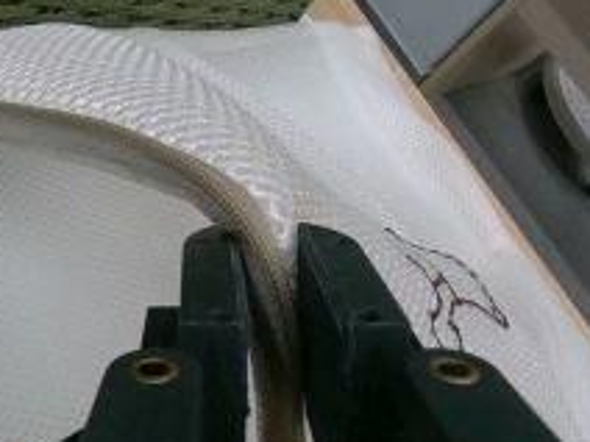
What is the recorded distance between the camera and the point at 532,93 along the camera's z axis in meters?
1.878

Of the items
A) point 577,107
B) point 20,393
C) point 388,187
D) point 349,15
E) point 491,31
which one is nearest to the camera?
point 20,393

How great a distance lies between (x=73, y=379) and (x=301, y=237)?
0.511ft

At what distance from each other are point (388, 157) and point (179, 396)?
0.342 m

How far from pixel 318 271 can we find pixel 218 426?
1.09 inches

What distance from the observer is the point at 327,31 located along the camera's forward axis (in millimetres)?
410

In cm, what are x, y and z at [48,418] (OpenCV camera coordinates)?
(-9.0, 7.2, 21.0)

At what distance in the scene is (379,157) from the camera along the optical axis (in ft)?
1.279

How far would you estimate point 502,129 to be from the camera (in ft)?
5.605

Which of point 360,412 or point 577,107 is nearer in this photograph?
point 360,412

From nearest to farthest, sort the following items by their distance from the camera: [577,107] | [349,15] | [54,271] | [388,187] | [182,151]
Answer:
1. [182,151]
2. [54,271]
3. [388,187]
4. [349,15]
5. [577,107]

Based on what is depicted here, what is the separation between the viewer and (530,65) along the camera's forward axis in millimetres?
1939

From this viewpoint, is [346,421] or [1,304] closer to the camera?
[346,421]

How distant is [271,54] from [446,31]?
47.03 inches

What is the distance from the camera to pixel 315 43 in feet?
1.311

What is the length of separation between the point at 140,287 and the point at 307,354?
0.169 metres

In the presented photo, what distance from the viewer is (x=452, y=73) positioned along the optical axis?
1532mm

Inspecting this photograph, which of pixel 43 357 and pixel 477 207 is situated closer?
pixel 43 357

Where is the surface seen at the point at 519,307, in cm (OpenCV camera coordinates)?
(13.5, 5.3, 38.9)

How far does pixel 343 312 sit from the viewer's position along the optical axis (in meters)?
0.079

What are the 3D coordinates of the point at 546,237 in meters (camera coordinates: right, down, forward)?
(0.608, 0.042, 1.572)

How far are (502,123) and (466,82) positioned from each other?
0.158 meters

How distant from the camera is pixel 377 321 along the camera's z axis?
0.254ft
